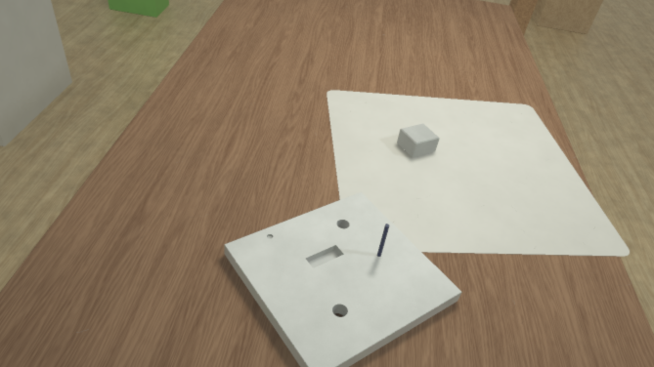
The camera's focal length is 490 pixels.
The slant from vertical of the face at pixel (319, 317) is 90°.
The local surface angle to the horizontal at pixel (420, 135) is 0°.
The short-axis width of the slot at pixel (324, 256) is 16mm.
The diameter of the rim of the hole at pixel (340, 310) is 16mm.
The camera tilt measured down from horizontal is 40°.
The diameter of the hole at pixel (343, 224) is 15mm.
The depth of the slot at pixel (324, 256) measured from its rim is 9mm.
